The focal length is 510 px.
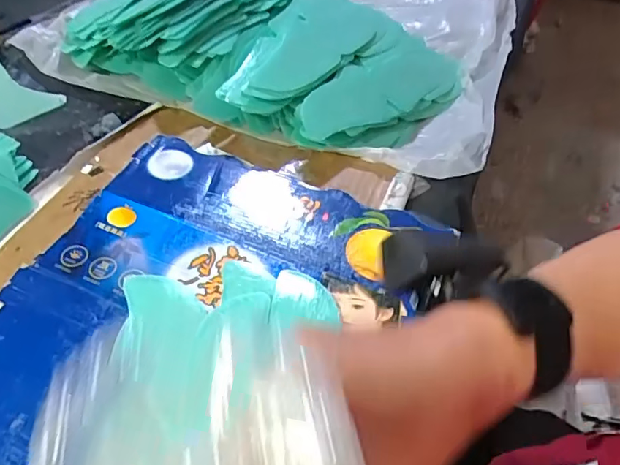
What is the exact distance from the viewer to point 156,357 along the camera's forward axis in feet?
1.147

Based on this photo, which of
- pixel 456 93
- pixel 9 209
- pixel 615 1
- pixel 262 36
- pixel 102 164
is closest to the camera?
pixel 9 209

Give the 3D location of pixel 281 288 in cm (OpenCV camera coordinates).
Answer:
(-2.2, 4.3, 39.4)

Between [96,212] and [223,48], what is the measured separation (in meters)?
0.234

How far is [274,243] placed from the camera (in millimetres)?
426

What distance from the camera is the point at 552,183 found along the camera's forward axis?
1.551 m

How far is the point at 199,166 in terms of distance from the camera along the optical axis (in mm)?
488

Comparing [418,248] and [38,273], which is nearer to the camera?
[418,248]

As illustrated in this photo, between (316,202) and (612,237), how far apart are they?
23.5cm

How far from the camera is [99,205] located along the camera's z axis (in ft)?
1.458

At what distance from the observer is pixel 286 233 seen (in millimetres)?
435

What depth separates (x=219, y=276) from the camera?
402 mm

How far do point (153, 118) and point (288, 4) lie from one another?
224 mm

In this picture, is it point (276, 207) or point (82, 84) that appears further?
point (82, 84)

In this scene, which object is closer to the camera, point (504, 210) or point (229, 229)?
point (229, 229)

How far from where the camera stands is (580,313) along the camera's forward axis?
243 millimetres

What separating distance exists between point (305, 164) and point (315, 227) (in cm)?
9.0

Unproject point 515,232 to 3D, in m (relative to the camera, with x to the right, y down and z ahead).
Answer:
(0.605, -0.001, 1.547)

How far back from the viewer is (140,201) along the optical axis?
44.8cm

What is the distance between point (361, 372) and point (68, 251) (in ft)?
0.975

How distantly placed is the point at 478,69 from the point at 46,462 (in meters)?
0.619

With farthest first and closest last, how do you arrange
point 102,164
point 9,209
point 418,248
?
point 102,164 → point 9,209 → point 418,248

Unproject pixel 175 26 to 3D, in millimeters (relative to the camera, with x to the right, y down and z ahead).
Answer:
(-147, -224, 541)
